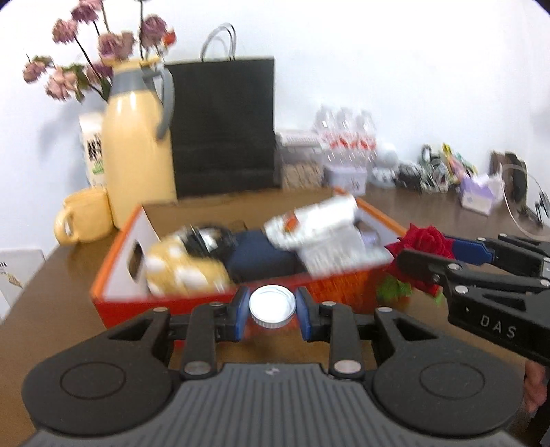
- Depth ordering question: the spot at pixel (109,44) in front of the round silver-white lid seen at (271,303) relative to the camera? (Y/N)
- N.
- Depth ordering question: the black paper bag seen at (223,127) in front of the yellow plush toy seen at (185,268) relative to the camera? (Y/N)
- N.
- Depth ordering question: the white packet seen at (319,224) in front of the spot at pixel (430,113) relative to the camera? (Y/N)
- Y.
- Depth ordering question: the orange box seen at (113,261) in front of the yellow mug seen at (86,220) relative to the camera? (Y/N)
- Y.
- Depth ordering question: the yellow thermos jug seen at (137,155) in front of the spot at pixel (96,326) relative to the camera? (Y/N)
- N.
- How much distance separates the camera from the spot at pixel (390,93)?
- Approx. 0.66 meters.
